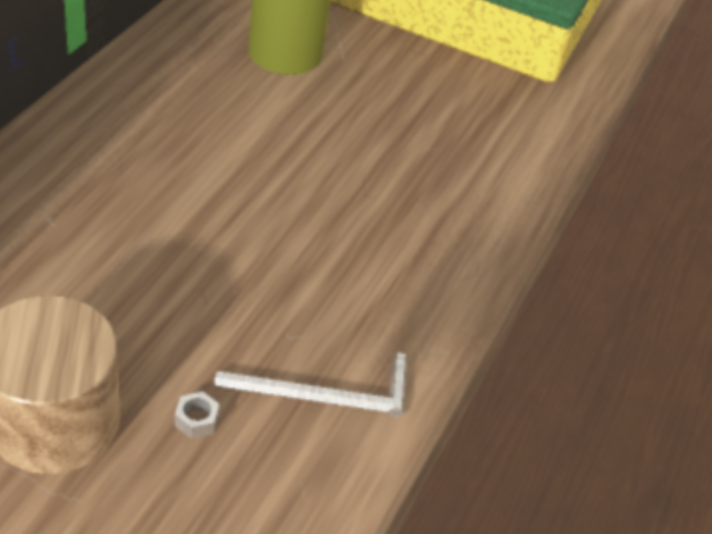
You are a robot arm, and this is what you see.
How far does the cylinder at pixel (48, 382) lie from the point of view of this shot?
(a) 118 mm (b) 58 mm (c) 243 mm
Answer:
(c)
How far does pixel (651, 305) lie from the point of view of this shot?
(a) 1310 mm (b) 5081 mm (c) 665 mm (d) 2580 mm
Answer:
(a)
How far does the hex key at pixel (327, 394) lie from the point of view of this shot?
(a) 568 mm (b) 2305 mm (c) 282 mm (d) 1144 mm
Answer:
(c)
